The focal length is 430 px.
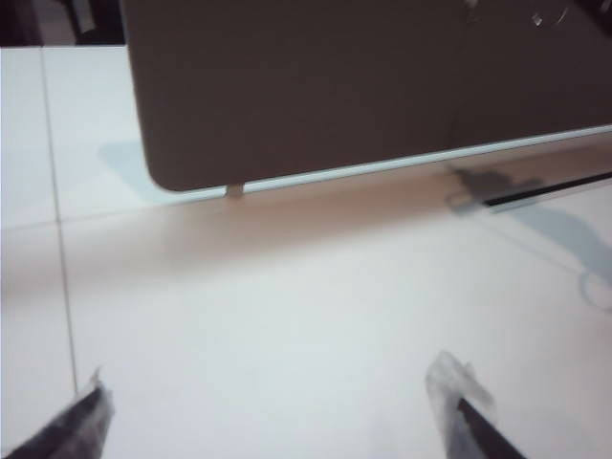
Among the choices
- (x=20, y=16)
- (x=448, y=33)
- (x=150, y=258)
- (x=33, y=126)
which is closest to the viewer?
(x=150, y=258)

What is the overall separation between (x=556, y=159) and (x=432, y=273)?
1.442ft

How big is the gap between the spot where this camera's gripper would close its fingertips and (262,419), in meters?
0.25

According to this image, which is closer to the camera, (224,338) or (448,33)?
(224,338)

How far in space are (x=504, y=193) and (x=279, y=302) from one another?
0.40 metres

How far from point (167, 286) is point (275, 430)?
0.590ft

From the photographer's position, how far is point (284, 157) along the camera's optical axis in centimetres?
54.7

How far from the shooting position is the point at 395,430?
1.064ft

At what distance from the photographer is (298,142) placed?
1.787ft

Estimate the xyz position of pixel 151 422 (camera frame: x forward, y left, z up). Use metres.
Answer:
(0.311, 0.116, -0.137)

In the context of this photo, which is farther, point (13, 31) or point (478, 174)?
point (13, 31)

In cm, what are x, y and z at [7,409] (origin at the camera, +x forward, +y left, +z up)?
(30.6, 21.7, -12.7)

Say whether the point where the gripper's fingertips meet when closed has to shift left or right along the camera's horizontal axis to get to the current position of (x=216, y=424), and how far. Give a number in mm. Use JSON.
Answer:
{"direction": "left", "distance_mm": 61}

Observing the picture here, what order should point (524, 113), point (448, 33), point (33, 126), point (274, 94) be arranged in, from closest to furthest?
point (274, 94) < point (448, 33) < point (33, 126) < point (524, 113)

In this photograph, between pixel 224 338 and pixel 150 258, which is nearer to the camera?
pixel 224 338

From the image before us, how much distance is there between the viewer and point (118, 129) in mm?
683

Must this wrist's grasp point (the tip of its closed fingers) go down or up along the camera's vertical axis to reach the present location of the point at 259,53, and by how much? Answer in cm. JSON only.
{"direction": "up", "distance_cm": 22.5}

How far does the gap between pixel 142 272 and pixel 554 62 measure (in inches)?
26.39

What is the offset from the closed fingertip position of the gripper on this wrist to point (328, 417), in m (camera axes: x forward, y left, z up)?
(0.233, -0.020, -0.103)

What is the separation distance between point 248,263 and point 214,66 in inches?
8.09

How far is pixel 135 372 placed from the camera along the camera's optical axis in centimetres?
34.2

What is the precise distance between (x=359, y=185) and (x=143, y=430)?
41.5cm

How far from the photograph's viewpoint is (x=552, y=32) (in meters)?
0.64

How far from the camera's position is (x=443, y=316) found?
0.42m

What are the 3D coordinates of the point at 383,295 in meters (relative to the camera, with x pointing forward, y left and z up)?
(0.441, -0.071, -0.065)

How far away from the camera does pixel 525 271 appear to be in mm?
495

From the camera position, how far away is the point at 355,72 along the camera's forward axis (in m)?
0.53
